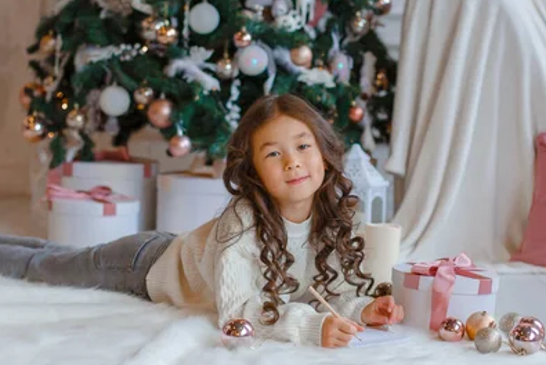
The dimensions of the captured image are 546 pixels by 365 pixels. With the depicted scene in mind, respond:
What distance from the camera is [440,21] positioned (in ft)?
9.29

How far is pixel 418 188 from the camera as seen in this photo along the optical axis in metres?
2.79

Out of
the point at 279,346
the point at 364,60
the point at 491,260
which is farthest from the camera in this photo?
the point at 364,60

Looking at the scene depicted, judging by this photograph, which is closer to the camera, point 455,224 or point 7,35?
point 455,224

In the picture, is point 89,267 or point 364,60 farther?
point 364,60

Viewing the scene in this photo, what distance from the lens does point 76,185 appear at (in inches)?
119

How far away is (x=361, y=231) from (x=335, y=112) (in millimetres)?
1083

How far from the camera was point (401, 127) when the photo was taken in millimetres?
2852

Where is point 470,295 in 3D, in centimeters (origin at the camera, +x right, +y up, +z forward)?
(38, -22, 181)

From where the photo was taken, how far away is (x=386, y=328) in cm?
174

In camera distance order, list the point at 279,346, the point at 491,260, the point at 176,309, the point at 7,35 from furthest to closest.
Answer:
1. the point at 7,35
2. the point at 491,260
3. the point at 176,309
4. the point at 279,346

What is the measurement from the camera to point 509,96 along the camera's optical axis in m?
2.77

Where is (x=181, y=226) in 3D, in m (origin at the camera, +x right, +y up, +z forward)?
(-0.28, -0.14, 2.94)

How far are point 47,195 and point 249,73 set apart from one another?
69 centimetres

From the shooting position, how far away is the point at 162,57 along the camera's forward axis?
2950 mm

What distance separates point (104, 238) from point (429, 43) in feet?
3.69

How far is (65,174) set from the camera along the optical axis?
9.94 ft

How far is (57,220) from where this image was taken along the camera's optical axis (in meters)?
2.71

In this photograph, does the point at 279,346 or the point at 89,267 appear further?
the point at 89,267

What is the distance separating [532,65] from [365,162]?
56cm

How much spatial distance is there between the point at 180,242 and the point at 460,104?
1.19 meters

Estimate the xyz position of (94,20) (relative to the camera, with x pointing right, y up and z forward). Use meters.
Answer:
(-0.54, 0.50, 2.88)

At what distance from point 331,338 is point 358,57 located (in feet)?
5.77
